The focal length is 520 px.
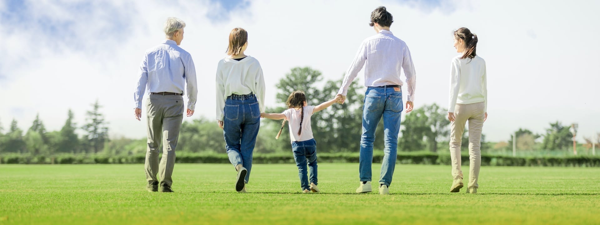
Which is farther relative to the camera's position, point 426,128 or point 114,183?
point 426,128

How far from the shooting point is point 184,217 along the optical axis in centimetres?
357

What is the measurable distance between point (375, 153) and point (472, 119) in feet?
113

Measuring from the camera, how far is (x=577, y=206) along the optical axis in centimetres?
445

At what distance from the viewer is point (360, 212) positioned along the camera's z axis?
12.3ft

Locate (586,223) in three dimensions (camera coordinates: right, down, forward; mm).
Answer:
(1852, 719, 3355)

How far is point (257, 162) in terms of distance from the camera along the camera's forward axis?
42.7 metres

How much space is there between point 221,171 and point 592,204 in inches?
601

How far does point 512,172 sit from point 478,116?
42.5 feet

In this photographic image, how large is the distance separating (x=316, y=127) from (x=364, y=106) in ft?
194

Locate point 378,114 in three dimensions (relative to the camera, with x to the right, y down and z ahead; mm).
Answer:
(879, 19, 5777)

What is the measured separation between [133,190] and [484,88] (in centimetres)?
472

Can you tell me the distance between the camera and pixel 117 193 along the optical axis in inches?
227

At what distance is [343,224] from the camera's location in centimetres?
321

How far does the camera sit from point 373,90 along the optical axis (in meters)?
5.75

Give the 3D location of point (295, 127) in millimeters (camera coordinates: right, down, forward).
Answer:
(-52, 187, 6391)

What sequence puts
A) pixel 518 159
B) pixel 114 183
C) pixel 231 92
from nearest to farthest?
pixel 231 92, pixel 114 183, pixel 518 159

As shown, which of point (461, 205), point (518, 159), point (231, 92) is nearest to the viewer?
point (461, 205)

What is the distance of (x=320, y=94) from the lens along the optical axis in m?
66.2

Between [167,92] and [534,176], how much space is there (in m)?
11.3

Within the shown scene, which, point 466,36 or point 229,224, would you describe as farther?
point 466,36

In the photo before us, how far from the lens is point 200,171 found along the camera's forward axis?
18656 millimetres

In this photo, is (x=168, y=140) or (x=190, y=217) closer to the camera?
(x=190, y=217)
